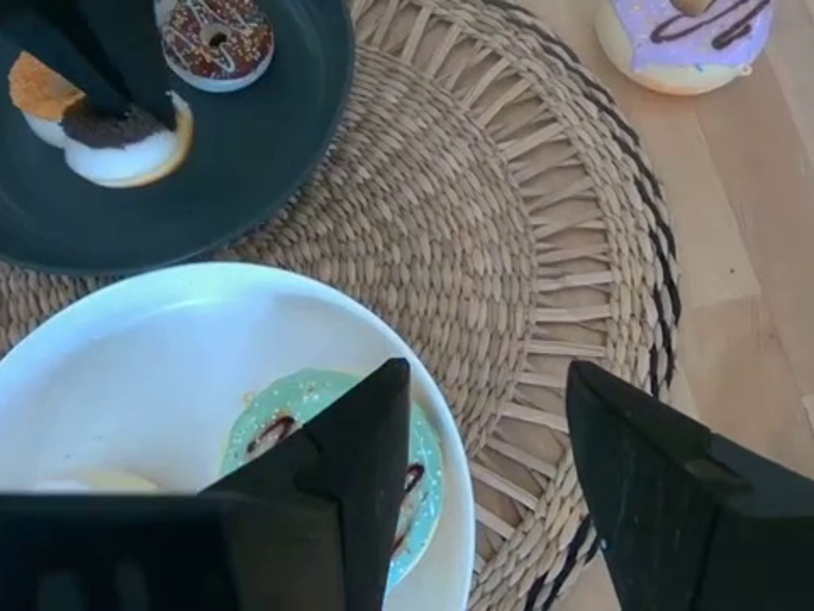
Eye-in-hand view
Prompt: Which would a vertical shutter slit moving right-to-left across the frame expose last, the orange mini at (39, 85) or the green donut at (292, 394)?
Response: the orange mini

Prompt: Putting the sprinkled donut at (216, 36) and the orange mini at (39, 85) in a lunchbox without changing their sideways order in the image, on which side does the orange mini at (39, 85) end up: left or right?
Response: left

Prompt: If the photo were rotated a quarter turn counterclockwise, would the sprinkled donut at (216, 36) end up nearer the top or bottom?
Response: bottom

